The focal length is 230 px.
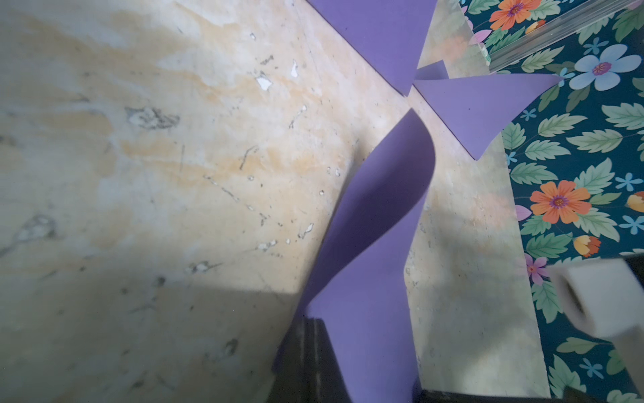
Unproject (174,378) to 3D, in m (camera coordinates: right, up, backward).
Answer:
(-0.040, -0.048, -0.065)

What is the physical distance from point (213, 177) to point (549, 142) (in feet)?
2.29

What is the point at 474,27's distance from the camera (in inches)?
23.76

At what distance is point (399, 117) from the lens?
7.14 inches

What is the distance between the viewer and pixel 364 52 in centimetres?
16.0

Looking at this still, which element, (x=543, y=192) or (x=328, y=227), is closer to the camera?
(x=328, y=227)

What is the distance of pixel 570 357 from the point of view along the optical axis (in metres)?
0.39

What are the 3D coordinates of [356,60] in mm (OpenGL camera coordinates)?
(30, 91, -154)

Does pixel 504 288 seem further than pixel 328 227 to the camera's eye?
Yes

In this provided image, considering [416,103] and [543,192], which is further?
[543,192]

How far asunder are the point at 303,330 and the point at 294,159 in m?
0.07

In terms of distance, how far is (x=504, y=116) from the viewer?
29.1cm

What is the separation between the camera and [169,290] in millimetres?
69

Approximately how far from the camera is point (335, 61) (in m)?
0.14

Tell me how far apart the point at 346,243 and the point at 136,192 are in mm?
85

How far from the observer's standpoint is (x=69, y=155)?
61 mm

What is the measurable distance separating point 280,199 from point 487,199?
32.8 cm

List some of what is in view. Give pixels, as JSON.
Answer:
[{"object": "sheet", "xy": [379, 216]}]
